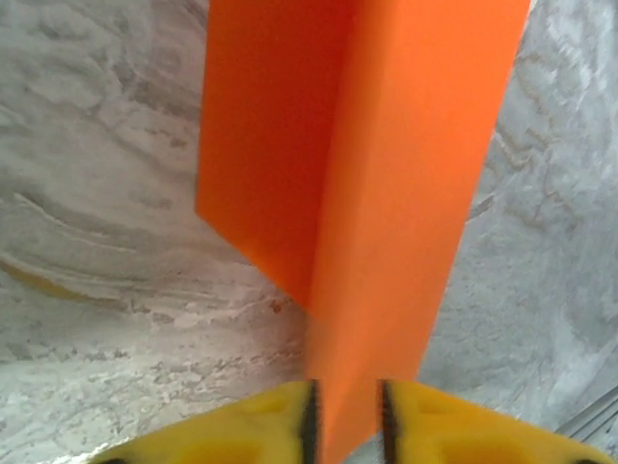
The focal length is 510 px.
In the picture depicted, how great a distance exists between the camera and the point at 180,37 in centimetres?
9.0

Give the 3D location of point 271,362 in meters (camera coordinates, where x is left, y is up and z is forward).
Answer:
(0.010, -0.036, 0.144)

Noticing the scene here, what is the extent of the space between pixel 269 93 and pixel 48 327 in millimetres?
60

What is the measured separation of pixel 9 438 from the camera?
0.103m

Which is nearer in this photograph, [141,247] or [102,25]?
[102,25]

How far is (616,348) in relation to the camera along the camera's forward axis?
0.447 meters

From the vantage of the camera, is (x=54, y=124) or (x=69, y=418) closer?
(x=54, y=124)

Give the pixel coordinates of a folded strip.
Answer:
(401, 97)

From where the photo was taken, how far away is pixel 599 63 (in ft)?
0.641

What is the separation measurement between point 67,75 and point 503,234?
17.1cm

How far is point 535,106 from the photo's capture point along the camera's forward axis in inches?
6.98

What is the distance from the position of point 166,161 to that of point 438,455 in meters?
0.069

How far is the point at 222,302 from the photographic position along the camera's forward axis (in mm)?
123

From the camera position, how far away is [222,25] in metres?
0.089

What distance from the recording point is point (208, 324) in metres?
0.123

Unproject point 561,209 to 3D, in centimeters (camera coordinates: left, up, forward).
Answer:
(-11.8, 1.0, 23.2)

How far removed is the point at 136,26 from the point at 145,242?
4.0cm

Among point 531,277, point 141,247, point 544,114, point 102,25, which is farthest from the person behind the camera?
point 531,277
